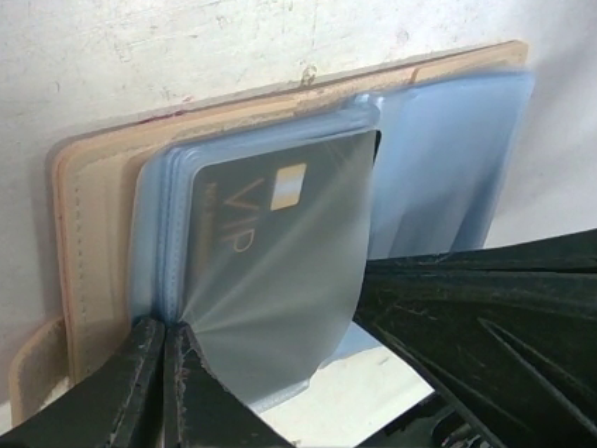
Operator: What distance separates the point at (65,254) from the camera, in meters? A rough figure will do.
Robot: About 0.12 m.
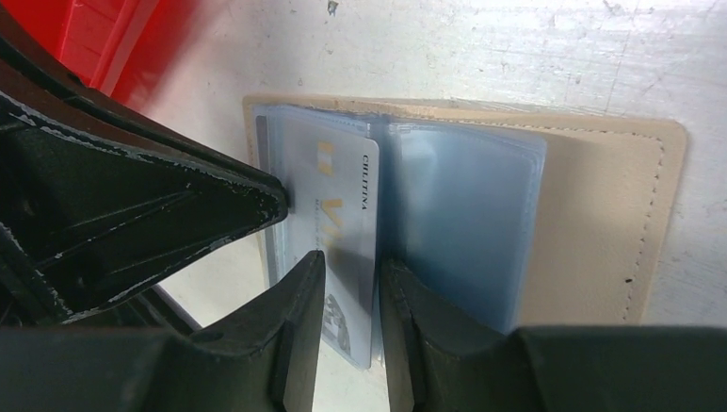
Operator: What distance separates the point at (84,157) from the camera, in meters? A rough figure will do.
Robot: About 0.12 m.
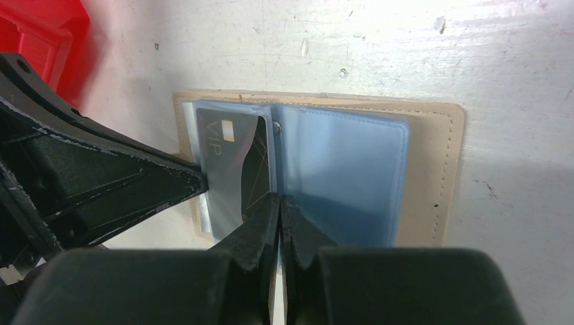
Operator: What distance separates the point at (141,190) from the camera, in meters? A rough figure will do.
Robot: About 0.17 m.
